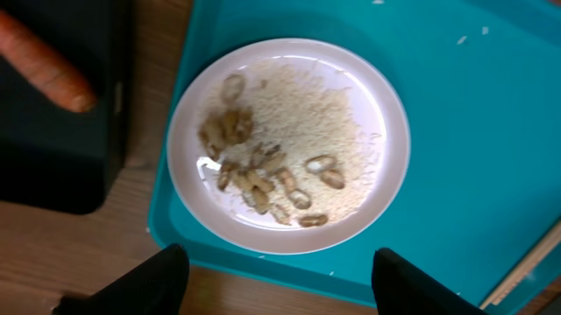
Break down the path from the hand to the carrot at (51, 74) into its three gripper-frame parts.
For the jaws to reach the carrot at (51, 74), they need to travel 15.1 centimetres left, 4.0 centimetres up and 12.0 centimetres forward.
does the gripper need to shift left to line up with the white plate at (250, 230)
Reply YES or NO.
YES
What about the teal tray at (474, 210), within 34 centimetres of the jaw tips? Reply YES or NO.
YES
Forward distance along the tool axis, fingertips to the white plate?
The approach-axis offset between the TCP and the white plate is 14.1 centimetres.
